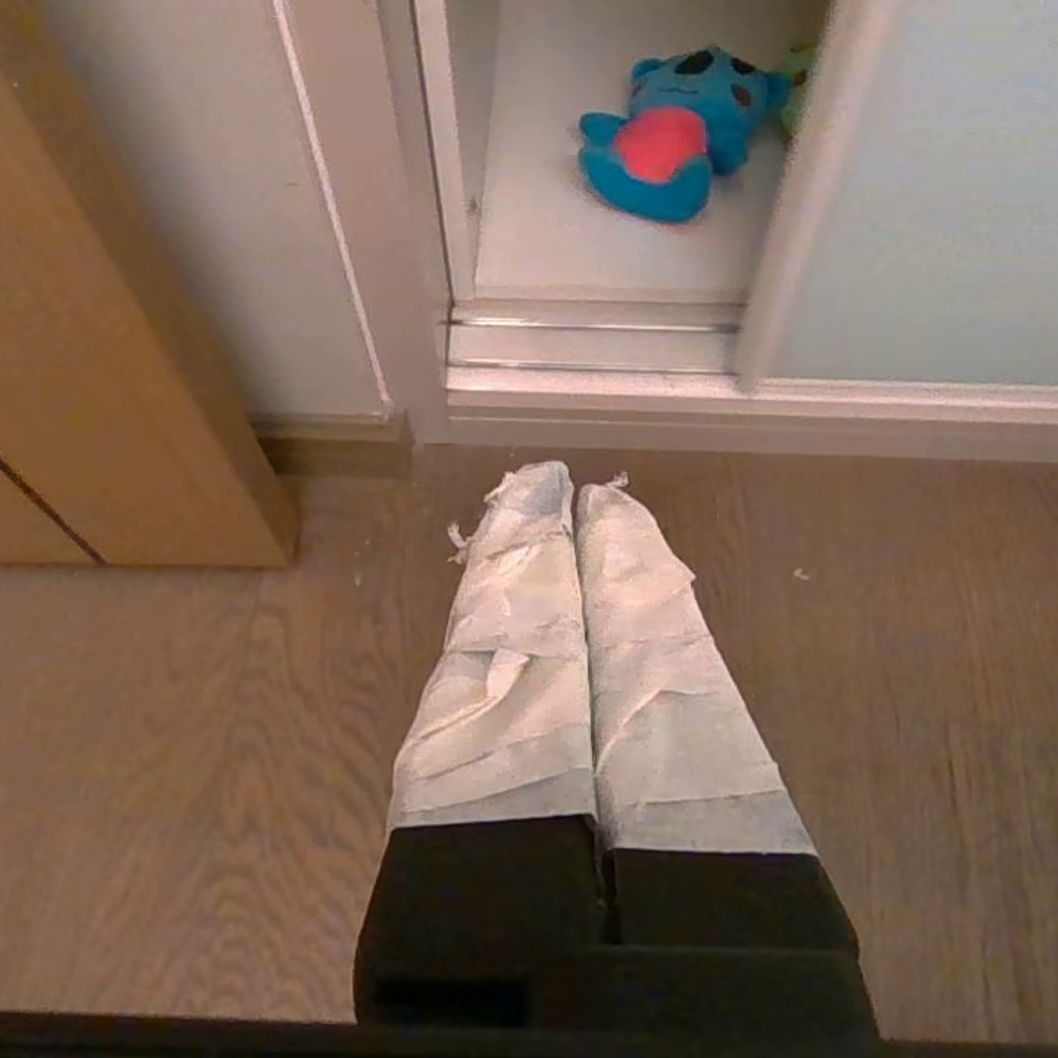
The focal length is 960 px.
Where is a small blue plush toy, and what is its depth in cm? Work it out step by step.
Pixel: (703, 97)
Opposite edges: (607, 201), (736, 58)
Span in the image = sqrt((736 - 607)^2 + (201 - 58)^2) = 193 px
Actual span: about 16.1 cm
Distance = focal length * actual span / span in the image = 960 * 16.1 / 193 = 80.1 cm
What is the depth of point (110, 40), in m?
0.479
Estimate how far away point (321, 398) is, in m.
0.773
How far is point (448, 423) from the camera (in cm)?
83.7
